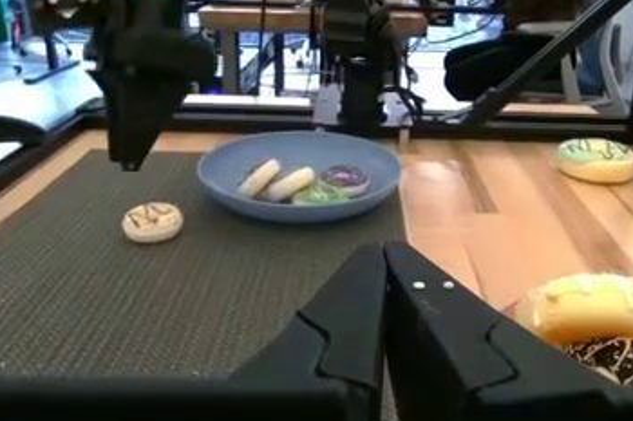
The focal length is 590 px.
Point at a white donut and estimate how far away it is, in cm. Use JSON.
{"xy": [154, 219], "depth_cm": 49.4}
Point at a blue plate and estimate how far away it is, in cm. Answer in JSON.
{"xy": [299, 147], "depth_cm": 68.0}
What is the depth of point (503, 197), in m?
0.600
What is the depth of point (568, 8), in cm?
245.7
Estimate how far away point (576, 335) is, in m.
0.297
